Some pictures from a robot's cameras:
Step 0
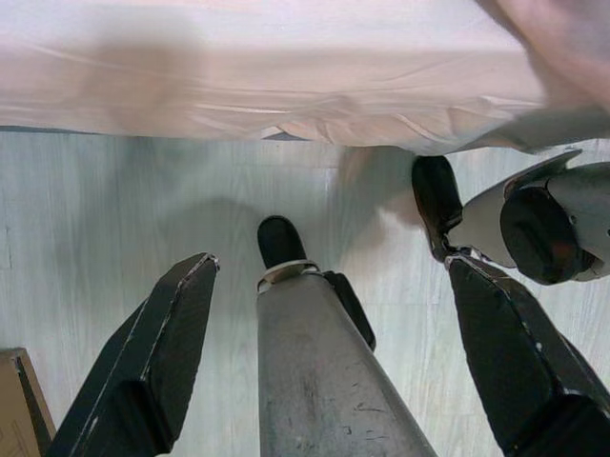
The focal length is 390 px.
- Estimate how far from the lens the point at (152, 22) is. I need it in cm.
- 17.2 centimetres
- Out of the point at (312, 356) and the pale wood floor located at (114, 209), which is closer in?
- The point at (312, 356)
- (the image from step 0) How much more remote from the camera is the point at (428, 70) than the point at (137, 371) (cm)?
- 13.0 centimetres
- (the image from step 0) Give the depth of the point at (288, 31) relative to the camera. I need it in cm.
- 17.4 centimetres
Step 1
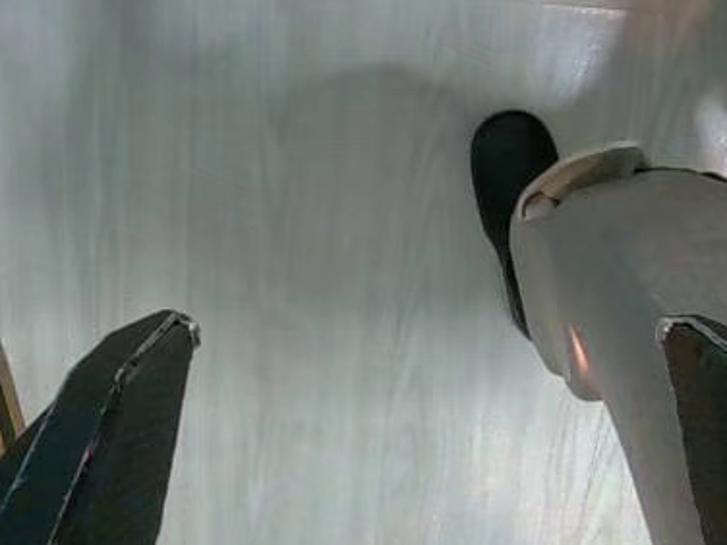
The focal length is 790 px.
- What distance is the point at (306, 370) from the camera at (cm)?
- 68.6 centimetres
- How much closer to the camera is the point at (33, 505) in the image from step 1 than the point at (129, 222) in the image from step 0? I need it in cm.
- 55.8 centimetres
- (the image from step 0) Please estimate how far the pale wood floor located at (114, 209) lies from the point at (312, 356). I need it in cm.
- 54.2 centimetres
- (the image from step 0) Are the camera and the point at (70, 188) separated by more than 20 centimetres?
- Yep
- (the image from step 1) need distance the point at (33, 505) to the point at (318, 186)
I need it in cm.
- 58.6 centimetres
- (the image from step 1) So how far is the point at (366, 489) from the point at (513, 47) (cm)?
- 40.2 centimetres
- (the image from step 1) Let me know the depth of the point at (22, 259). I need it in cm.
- 68.0 centimetres
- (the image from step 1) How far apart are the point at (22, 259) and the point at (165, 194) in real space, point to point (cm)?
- 14.0 centimetres
